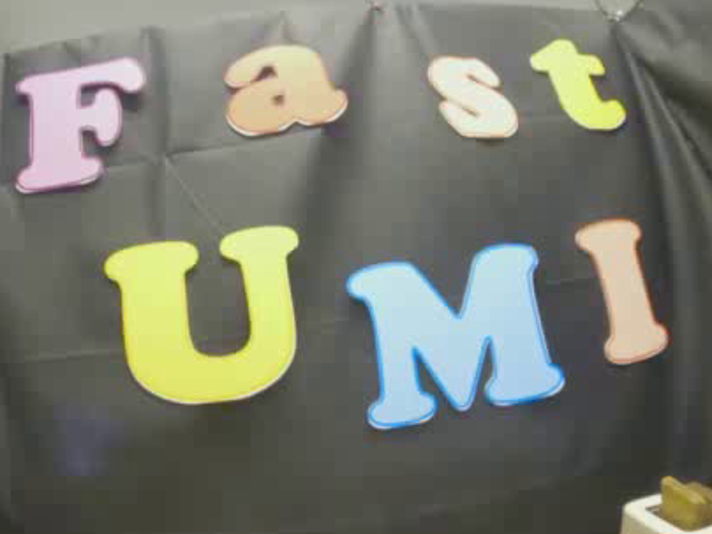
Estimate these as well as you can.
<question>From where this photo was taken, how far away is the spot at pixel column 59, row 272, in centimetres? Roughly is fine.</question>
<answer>93</answer>
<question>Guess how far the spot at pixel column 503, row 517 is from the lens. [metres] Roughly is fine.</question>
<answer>0.90</answer>
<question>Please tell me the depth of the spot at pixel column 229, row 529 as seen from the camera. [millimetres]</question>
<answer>835</answer>
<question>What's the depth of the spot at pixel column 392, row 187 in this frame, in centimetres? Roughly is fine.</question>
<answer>108</answer>
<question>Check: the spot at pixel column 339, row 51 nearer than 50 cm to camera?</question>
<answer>nope</answer>
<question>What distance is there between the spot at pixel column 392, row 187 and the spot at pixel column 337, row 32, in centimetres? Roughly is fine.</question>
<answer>48</answer>
